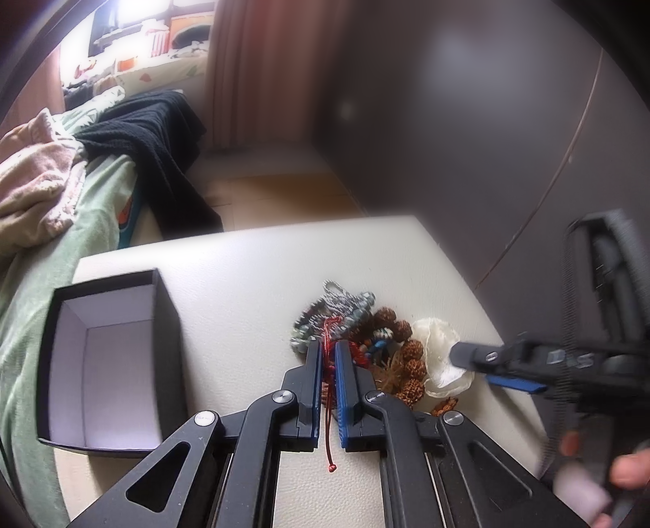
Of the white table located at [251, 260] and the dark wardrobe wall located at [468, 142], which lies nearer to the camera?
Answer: white table
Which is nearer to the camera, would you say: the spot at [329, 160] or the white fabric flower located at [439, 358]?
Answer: white fabric flower located at [439, 358]
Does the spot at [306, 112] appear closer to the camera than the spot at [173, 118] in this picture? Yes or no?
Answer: No
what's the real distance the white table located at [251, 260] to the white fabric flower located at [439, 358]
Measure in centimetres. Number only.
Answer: 18.7
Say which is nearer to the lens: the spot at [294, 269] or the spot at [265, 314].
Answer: spot at [265, 314]
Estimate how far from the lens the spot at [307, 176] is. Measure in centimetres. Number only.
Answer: 125.5
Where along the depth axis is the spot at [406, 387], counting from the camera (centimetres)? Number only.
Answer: 15.4
